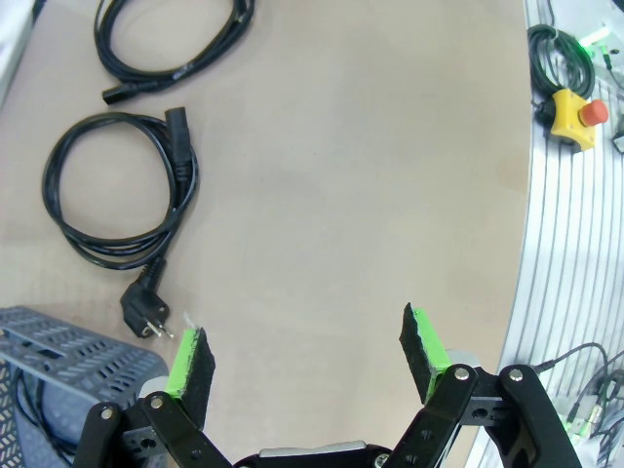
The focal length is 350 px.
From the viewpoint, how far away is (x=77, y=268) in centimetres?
28.3

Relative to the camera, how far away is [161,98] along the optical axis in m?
0.290

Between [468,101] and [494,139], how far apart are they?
0.148ft

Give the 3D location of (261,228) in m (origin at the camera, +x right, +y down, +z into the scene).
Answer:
(-0.042, -0.009, 0.293)

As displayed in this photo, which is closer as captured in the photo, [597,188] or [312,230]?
[312,230]

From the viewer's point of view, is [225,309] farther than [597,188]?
No

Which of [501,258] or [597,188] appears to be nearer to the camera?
[501,258]

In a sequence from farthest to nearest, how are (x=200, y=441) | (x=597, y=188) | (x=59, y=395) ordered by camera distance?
(x=597, y=188)
(x=59, y=395)
(x=200, y=441)

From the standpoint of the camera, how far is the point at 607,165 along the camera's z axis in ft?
1.528

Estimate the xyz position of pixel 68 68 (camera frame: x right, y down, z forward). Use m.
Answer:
(-0.263, -0.184, 0.285)

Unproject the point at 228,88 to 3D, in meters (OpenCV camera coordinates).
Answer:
(-0.076, -0.136, 0.293)

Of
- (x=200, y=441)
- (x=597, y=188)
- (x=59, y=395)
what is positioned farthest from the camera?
(x=597, y=188)

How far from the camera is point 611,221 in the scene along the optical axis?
464 mm

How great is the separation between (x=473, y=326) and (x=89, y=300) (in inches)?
14.21

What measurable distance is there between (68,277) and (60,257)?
21 mm

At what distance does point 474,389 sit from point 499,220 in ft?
0.859

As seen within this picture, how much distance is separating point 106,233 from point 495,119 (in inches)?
15.26

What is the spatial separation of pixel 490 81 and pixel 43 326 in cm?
49.2

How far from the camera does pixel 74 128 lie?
0.274 m

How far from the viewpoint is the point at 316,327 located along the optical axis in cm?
29.3

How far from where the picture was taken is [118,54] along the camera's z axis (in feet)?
0.946

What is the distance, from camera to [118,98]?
277 millimetres

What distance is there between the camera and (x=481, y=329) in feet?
0.986
